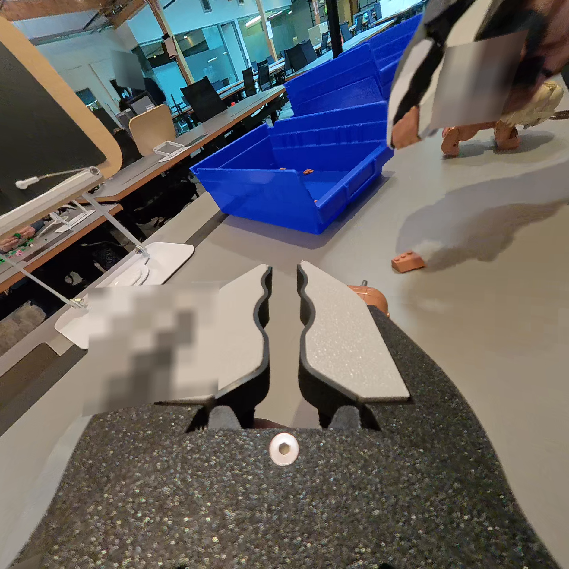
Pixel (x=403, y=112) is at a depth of 0.207 m.
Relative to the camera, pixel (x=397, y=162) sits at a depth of 0.430 m.
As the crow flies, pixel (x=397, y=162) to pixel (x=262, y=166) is 0.286 m.
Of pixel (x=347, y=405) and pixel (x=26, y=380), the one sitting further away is pixel (x=26, y=380).
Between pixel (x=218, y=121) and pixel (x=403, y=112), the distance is 2.620 m.
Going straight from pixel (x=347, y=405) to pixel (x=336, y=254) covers 0.262 m.
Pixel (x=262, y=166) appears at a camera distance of 0.556 m.
